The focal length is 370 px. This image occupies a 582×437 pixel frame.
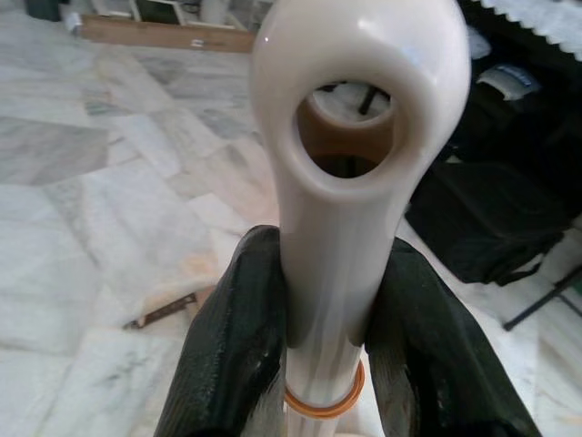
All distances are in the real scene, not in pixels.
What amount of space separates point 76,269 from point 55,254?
6.6cm

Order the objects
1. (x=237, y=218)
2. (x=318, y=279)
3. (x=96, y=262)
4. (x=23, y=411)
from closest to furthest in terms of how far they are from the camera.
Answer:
(x=318, y=279)
(x=23, y=411)
(x=96, y=262)
(x=237, y=218)

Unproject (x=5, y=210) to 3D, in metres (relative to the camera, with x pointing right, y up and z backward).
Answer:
(-0.714, 0.016, -0.906)

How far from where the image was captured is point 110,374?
74.8 centimetres

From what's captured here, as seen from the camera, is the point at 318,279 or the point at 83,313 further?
the point at 83,313

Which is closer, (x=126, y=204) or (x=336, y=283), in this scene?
(x=336, y=283)

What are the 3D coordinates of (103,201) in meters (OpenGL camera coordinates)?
(-0.526, 0.043, -1.011)

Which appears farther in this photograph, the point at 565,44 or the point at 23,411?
the point at 565,44

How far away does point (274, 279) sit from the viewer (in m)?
0.07

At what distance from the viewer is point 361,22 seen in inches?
3.03

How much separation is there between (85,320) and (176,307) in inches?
7.57

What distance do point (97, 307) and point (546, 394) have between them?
1.22 meters

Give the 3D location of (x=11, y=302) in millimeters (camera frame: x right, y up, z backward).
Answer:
(-608, -183, -790)

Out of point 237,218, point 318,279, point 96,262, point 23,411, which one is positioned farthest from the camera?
point 237,218

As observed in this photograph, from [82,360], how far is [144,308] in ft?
0.51

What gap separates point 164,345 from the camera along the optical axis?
81.3 cm

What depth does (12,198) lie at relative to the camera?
0.93m

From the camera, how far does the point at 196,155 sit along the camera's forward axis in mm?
1271

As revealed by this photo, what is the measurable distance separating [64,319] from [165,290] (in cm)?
21.4

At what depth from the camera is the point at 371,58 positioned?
0.269 ft

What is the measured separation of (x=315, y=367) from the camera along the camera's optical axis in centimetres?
8.9

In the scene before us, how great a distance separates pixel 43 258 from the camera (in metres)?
0.86

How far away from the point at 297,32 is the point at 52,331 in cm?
90.7
